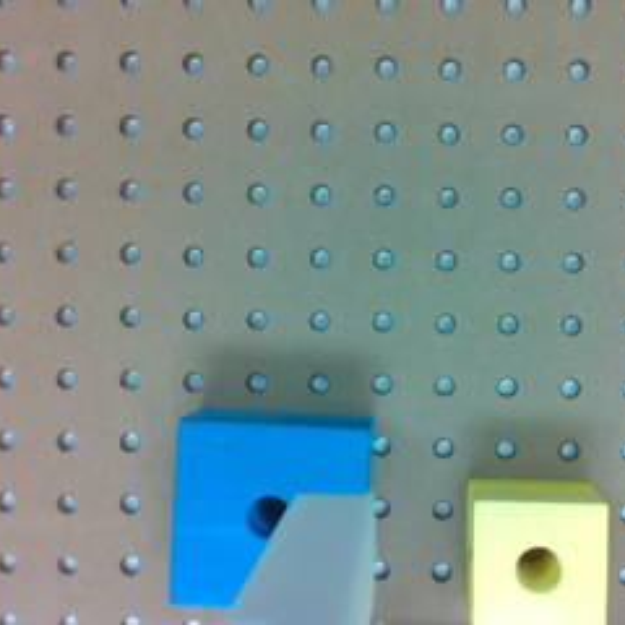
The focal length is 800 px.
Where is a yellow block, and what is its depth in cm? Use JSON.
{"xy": [537, 535], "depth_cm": 28.7}
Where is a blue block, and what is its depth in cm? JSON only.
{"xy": [238, 457], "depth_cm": 28.8}
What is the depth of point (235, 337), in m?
0.316
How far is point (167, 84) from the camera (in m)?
0.314
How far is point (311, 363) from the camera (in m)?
0.316
